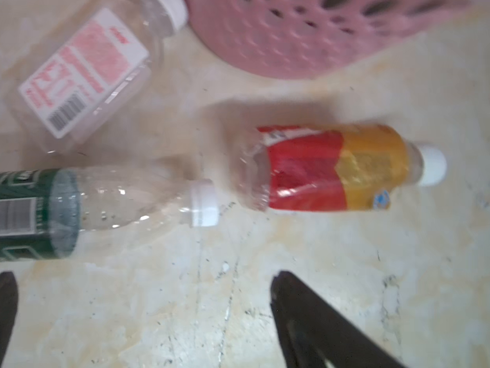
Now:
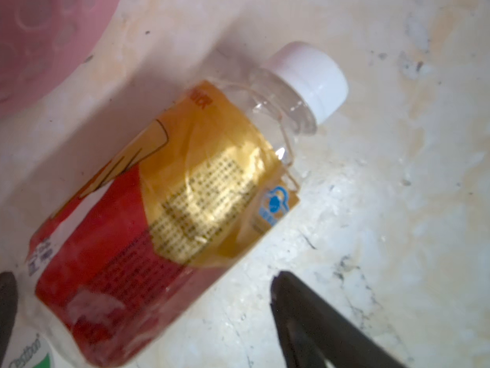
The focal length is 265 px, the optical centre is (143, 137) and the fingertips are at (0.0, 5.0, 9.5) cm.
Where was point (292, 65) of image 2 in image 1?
[426, 148]
